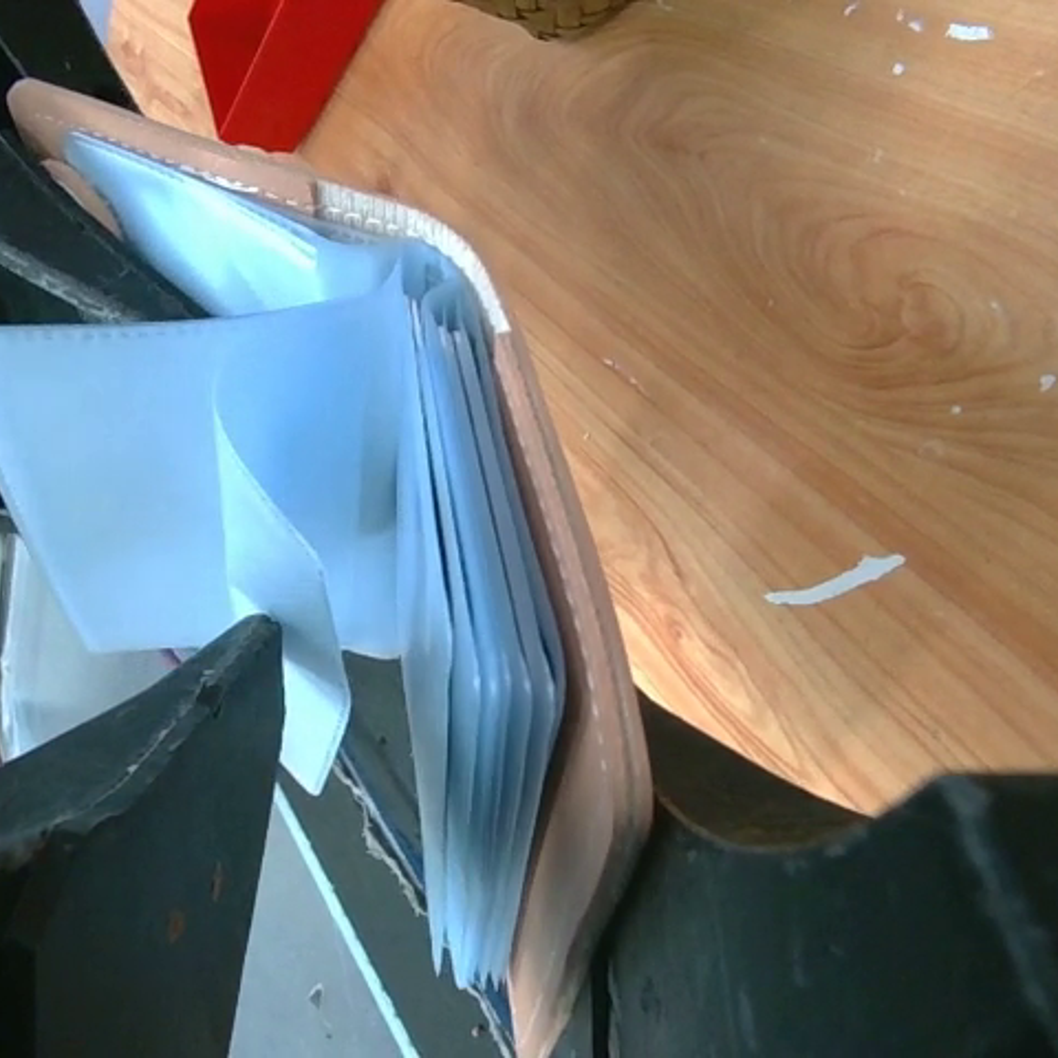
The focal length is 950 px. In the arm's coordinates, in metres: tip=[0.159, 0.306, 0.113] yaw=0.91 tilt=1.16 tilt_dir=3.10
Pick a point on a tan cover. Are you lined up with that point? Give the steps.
Tan cover: pixel (596, 814)
Where the gripper would land if lowered vertically: (409, 638)
Error right in the picture ≈ 0.063 m
Error up in the picture ≈ -0.007 m
Picture right, in the arm's axes = (cos(yaw), sin(yaw)) = (cos(0.91), sin(0.91)) = (0.614, 0.790)
Picture up, in the arm's axes = (-sin(yaw), cos(yaw)) = (-0.790, 0.614)
Move = error right · picture right + error up · picture up = 0.063 · (0.614, 0.790) + (-0.007) · (-0.790, 0.614) = (0.044, 0.045) m
Target = tip + move = (0.159, 0.306) + (0.044, 0.045) = (0.203, 0.351) m
Length of the move = √(0.044² + 0.045²) = 0.063 m
Lined up (within 0.02 m)? 0.063 ≥ 0.02, so no
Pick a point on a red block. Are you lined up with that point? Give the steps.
Red block: pixel (278, 45)
Where the gripper would land if lowered vertically: (409, 638)
Error right in the picture ≈ -0.176 m
Error up in the picture ≈ 0.179 m
Picture right, in the arm's axes = (cos(yaw), sin(yaw)) = (cos(0.91), sin(0.91)) = (0.614, 0.790)
Picture up, in the arm's axes = (-sin(yaw), cos(yaw)) = (-0.790, 0.614)
Move = error right · picture right + error up · picture up = -0.176 · (0.614, 0.790) + 0.179 · (-0.790, 0.614) = (-0.249, -0.029) m
Target = tip + move = (0.159, 0.306) + (-0.249, -0.029) = (-0.090, 0.277) m
Length of the move = √((-0.249)² + (-0.029)²) = 0.251 m
Lined up (within 0.02 m)? 0.251 ≥ 0.02, so no
